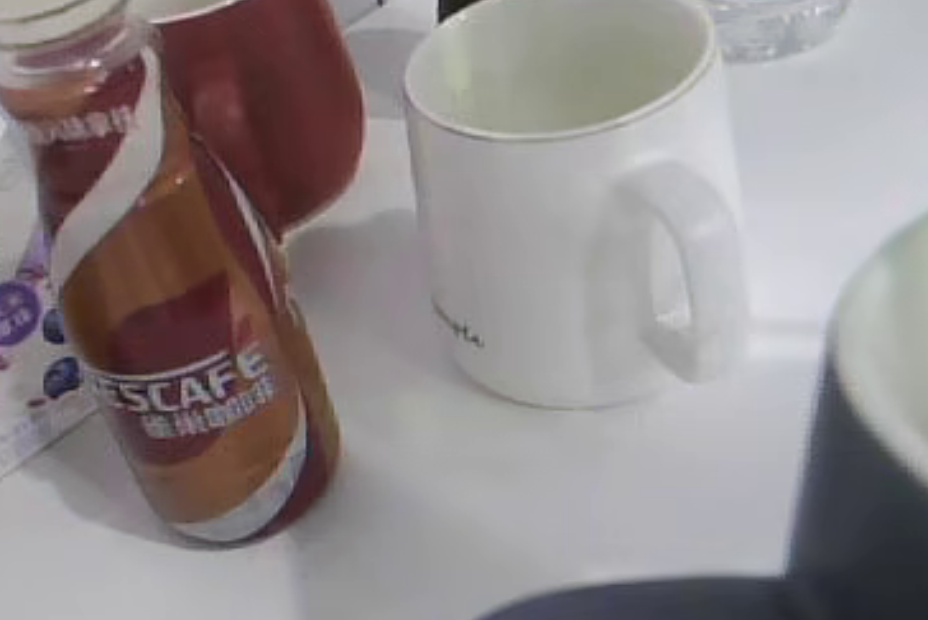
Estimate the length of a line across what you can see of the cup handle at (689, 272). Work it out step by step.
Physical span: about 5.3 cm
Edges: (670, 161), (708, 377)
Apparent span = sqrt((708 - 670)^2 + (377 - 161)^2) = 219 px
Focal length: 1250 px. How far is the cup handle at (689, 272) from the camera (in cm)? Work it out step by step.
Distance from the camera = focal length * physical span / apparent span = 1250 * 5.3 / 219 = 30.3 cm
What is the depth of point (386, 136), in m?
0.484
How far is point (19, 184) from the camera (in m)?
0.347
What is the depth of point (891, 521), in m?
0.087
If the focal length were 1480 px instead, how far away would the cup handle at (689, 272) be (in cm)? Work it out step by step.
Distance from the camera = focal length * physical span / apparent span = 1480 * 5.3 / 219 = 35.8 cm
